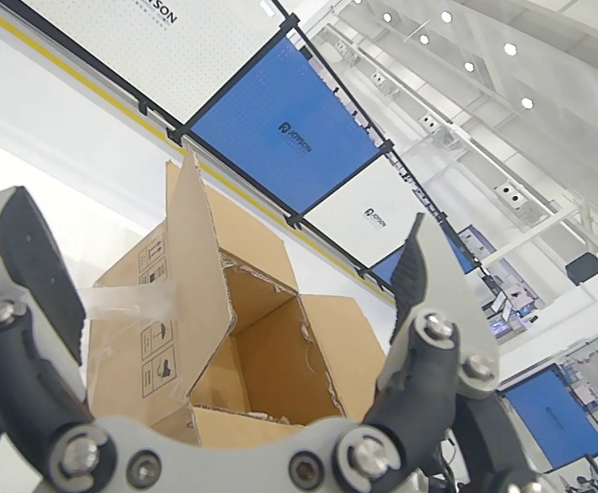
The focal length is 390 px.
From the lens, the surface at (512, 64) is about 6.26 meters away.
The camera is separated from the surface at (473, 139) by 7.19 meters.
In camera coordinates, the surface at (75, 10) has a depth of 1.81 meters.
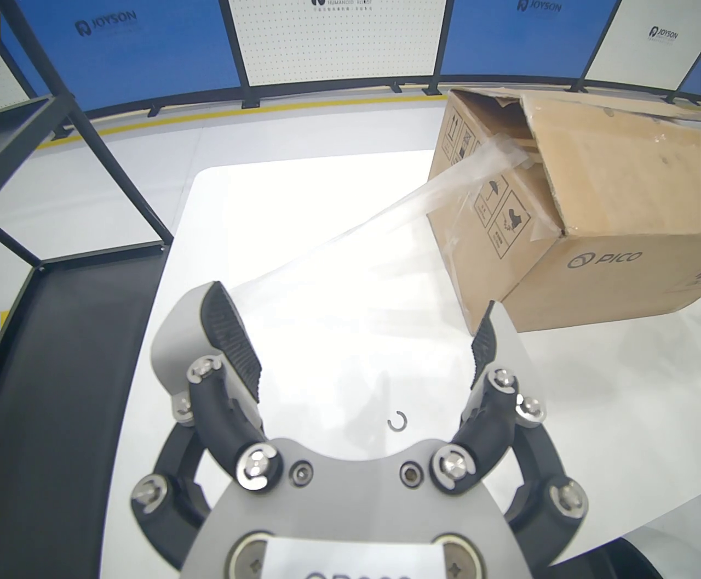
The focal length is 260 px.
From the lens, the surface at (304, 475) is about 0.06 meters away.
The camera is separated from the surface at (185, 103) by 1.89 meters.
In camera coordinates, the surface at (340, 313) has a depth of 0.32 meters.
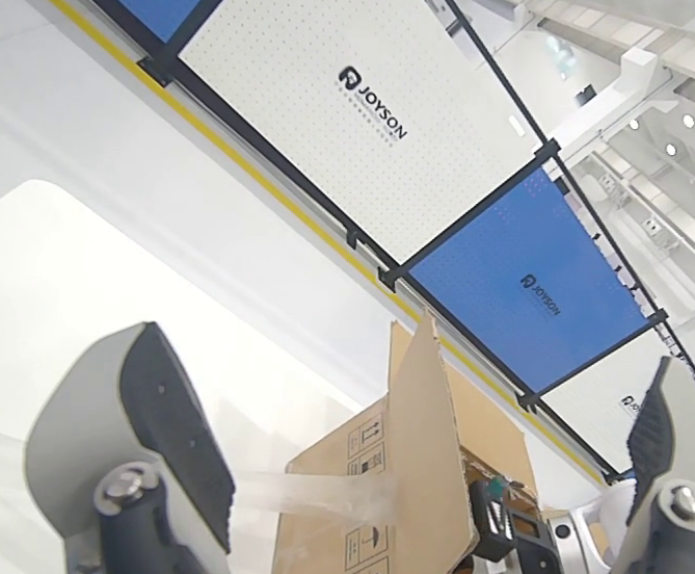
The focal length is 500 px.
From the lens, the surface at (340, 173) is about 2.56 meters away.
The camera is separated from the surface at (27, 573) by 0.34 meters.
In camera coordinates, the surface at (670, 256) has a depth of 6.33 meters.
